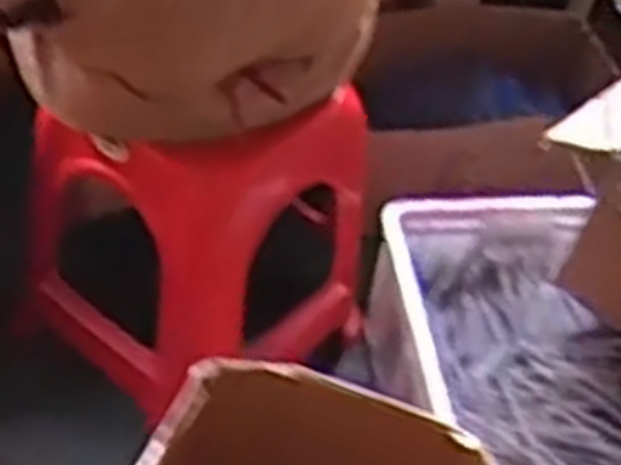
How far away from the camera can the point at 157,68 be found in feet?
4.70

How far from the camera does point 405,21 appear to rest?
2.08 m

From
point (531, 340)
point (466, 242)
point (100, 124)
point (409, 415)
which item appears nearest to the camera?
point (409, 415)

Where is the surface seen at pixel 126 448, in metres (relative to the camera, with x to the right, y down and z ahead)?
(-0.238, 0.280, 1.676)

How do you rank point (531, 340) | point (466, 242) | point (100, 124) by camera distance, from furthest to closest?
point (466, 242) → point (531, 340) → point (100, 124)

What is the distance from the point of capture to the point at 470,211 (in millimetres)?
1890

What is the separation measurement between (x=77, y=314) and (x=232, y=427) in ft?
1.41

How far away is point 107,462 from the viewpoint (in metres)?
1.66

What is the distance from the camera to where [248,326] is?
1.86 meters

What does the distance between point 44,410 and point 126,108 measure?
42.6 centimetres

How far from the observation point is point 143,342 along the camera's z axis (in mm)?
1774

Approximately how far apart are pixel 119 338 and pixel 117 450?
5.85 inches

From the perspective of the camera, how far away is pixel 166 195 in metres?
1.61

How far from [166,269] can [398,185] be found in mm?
354

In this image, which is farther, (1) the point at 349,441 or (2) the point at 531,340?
(2) the point at 531,340

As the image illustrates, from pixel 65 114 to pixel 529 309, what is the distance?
0.76 meters

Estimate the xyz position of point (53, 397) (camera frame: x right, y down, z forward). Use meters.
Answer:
(-0.332, 0.214, 1.664)

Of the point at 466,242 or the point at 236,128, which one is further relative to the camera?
the point at 466,242

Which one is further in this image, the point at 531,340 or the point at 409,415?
the point at 531,340

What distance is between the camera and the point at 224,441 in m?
1.36

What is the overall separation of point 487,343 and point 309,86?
0.49 meters

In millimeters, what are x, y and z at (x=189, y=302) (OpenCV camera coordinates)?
(-166, 95, 1770)

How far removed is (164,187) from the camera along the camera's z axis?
1.60 metres
